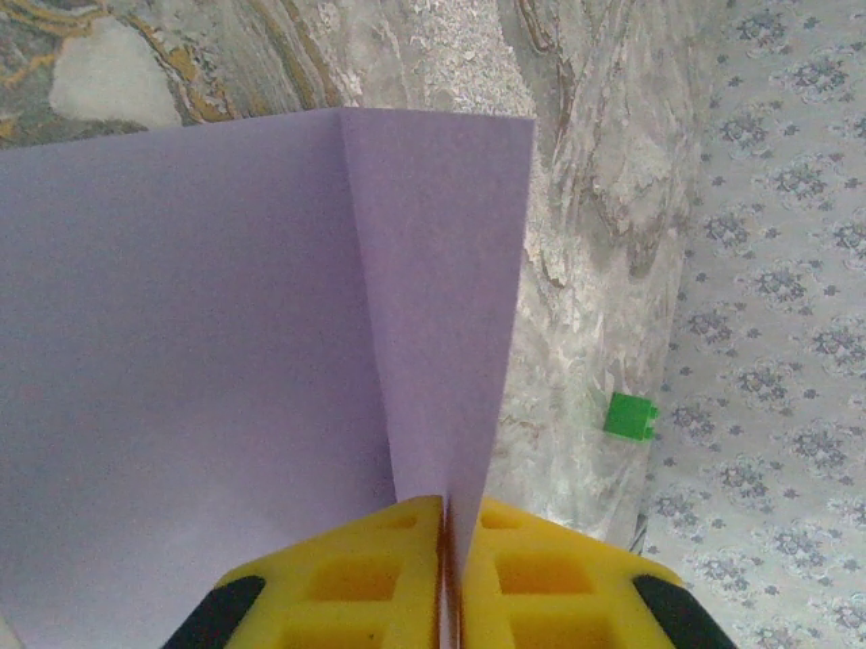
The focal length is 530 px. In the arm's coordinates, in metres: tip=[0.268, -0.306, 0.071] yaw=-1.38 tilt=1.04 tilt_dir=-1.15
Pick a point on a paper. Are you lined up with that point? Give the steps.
Paper: at (257, 314)
Spot straight below the gripper: (252, 451)
Offset right in the picture ≈ 0.003 m
Offset up in the picture ≈ 0.032 m
Picture right, in the arm's axes = (cos(yaw), sin(yaw)) = (cos(-1.38), sin(-1.38)) = (0.190, -0.982)
Picture up, in the arm's axes = (-sin(yaw), cos(yaw)) = (0.982, 0.190)
Move = offset right × picture right + offset up × picture up = 0.003 × (0.190, -0.982) + 0.032 × (0.982, 0.190) = (0.032, 0.003) m
Goal = tip + move = (0.268, -0.306) + (0.032, 0.003) = (0.300, -0.303) m
Length of the move = √(0.032² + 0.003²) = 0.032 m
Lined up (within 0.02 m)? 0.032 ≥ 0.02, so no
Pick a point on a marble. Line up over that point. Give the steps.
Marble: at (609, 75)
Spot straight below the gripper: (252, 451)
Offset right in the picture ≈ 0.242 m
Offset up in the picture ≈ 0.117 m
Picture right, in the arm's axes = (cos(yaw), sin(yaw)) = (cos(-1.38), sin(-1.38)) = (0.190, -0.982)
Picture up, in the arm's axes = (-sin(yaw), cos(yaw)) = (0.982, 0.190)
Move = offset right × picture right + offset up × picture up = 0.242 × (0.190, -0.982) + 0.117 × (0.982, 0.190) = (0.161, -0.215) m
Goal = tip + move = (0.268, -0.306) + (0.161, -0.215) = (0.429, -0.521) m
Length of the move = √(0.161² + (-0.215)²) = 0.269 m
Lined up already (within 0.02 m)? 0.269 ≥ 0.02, so no
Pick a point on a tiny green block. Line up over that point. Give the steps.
Tiny green block: at (629, 419)
Spot straight below the gripper: (252, 451)
Offset right in the picture ≈ 0.315 m
Offset up in the picture ≈ -0.110 m (as if seen from straight overhead; perspective puts the point's pixel above the landing spot)
Picture right, in the arm's axes = (cos(yaw), sin(yaw)) = (cos(-1.38), sin(-1.38)) = (0.190, -0.982)
Picture up, in the arm's axes = (-sin(yaw), cos(yaw)) = (0.982, 0.190)
Move = offset right × picture right + offset up × picture up = 0.315 × (0.190, -0.982) + (-0.110) × (0.982, 0.190) = (-0.048, -0.330) m
Goal = tip + move = (0.268, -0.306) + (-0.048, -0.330) = (0.220, -0.636) m
Length of the move = √((-0.048)² + (-0.330)²) = 0.333 m
Lined up already (within 0.02 m)? 0.333 ≥ 0.02, so no
